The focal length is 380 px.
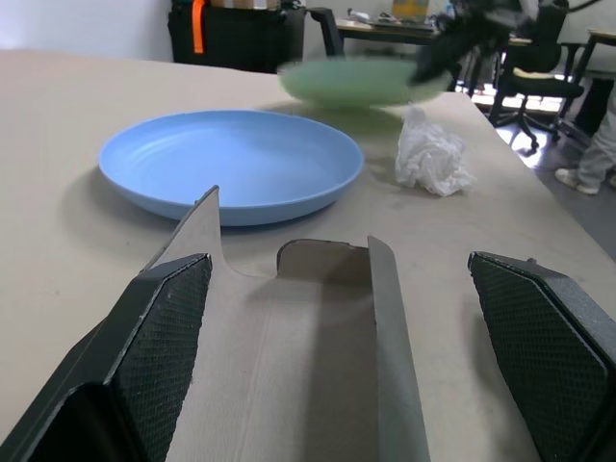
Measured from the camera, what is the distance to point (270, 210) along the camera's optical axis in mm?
221

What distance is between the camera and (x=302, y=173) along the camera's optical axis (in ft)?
0.998

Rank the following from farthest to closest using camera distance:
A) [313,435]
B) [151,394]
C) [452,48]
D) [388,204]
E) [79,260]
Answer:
1. [452,48]
2. [388,204]
3. [79,260]
4. [313,435]
5. [151,394]

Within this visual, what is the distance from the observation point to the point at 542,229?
0.856 ft

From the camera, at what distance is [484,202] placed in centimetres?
29.0

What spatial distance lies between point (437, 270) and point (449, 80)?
0.242 metres

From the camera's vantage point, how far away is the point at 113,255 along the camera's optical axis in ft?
0.692

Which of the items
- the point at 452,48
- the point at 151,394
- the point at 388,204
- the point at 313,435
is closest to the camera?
the point at 151,394

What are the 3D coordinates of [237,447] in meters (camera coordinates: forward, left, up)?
(0.125, 0.023, -0.071)

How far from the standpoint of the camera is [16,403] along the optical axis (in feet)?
0.450

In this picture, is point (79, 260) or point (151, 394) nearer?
point (151, 394)

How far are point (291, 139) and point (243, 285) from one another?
0.195 metres

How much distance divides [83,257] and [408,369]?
0.181 meters

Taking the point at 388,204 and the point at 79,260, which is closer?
the point at 79,260

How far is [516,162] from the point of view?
1.208 feet

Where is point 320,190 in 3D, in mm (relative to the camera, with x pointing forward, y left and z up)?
(280, -10, 32)

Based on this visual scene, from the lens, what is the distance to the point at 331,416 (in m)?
0.137

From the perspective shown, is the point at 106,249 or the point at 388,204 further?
the point at 388,204

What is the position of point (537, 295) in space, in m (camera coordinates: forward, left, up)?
(0.073, -0.044, -0.012)

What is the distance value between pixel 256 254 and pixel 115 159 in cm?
14.7

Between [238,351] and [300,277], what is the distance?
5.3 centimetres

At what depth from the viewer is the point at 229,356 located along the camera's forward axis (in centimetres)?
15.6

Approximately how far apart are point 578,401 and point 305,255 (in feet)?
0.455
